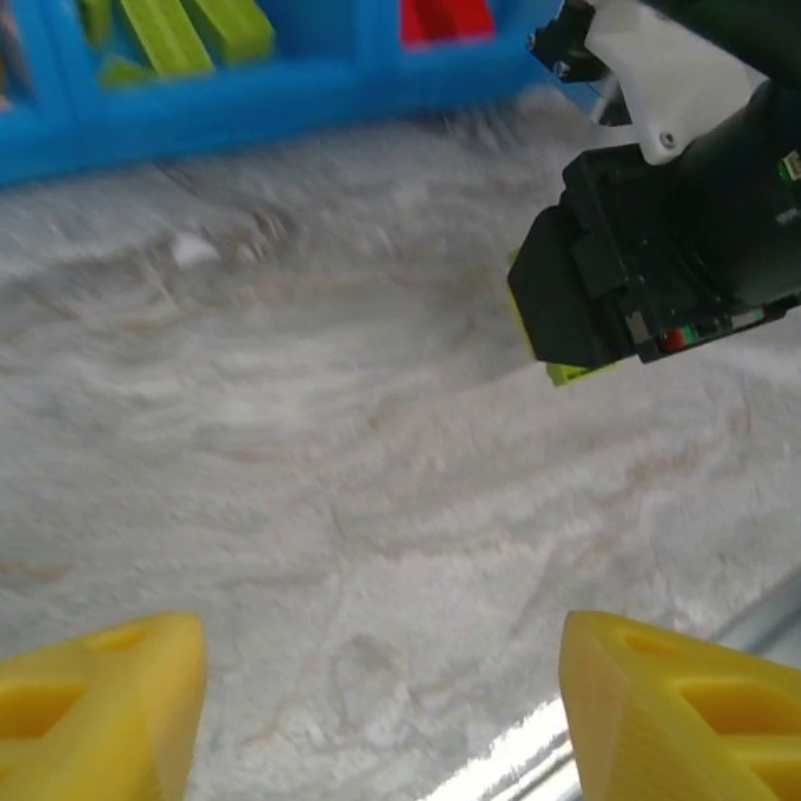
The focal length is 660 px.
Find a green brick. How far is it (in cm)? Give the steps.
Pixel: (237, 34)
Opposite edges: (199, 32), (272, 32)
Size in the image = 272 - 199 = 73 px
Actual size ≈ 4.2 cm
Depth = focal length * actual size / size in the image = 660 * 4.2 / 73 = 38.0 cm
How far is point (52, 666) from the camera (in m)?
0.072
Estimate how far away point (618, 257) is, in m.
0.195
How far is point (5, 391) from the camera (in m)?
0.281
